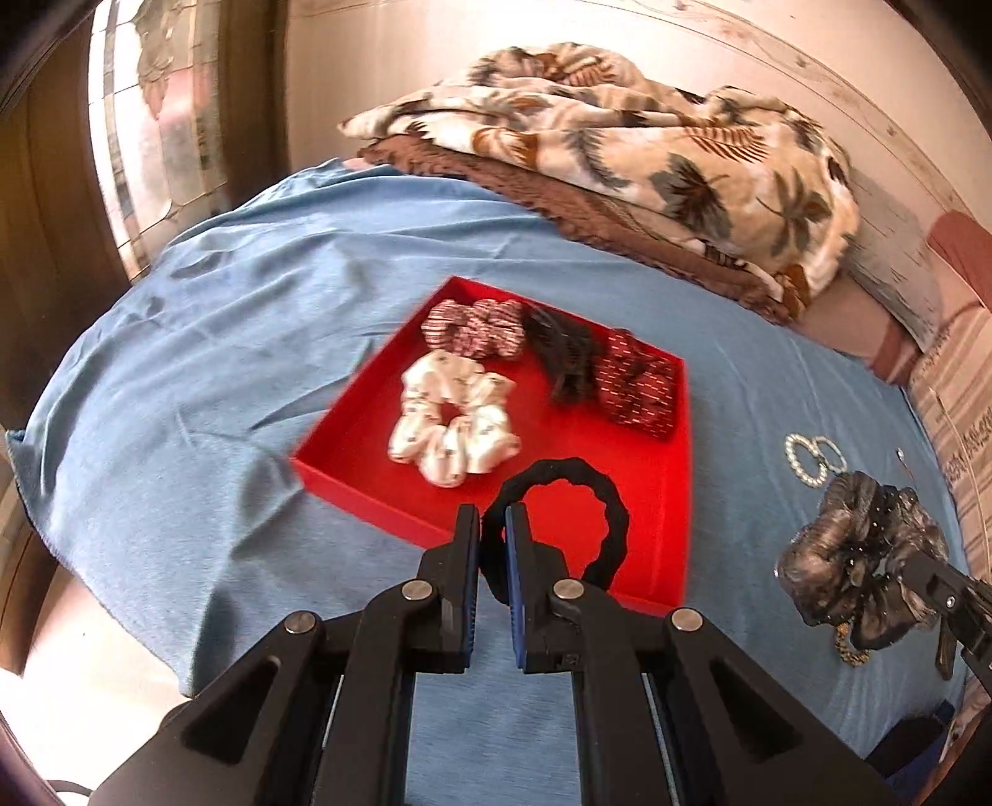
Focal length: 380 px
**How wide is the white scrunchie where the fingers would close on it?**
approximately 71 mm

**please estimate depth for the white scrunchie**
approximately 228 mm

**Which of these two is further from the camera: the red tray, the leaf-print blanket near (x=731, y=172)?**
the leaf-print blanket

